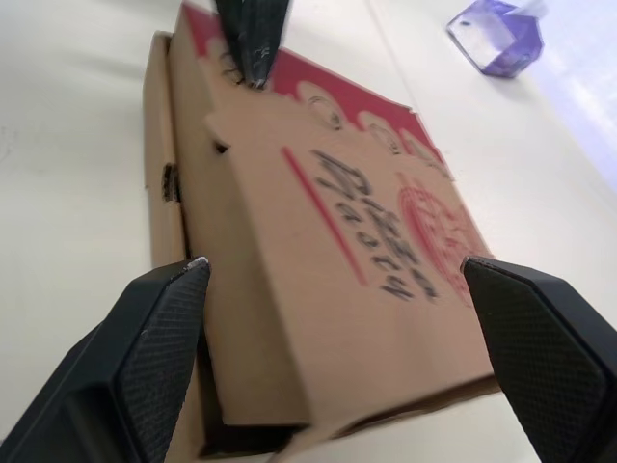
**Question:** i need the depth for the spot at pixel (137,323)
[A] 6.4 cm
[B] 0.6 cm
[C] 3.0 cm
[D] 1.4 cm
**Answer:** A

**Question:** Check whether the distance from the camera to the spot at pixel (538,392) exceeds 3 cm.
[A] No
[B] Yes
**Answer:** B

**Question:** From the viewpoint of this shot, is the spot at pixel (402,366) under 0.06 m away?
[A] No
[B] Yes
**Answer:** A

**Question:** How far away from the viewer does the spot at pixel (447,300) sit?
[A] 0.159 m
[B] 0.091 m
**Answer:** A

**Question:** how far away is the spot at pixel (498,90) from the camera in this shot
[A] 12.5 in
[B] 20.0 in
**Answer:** B

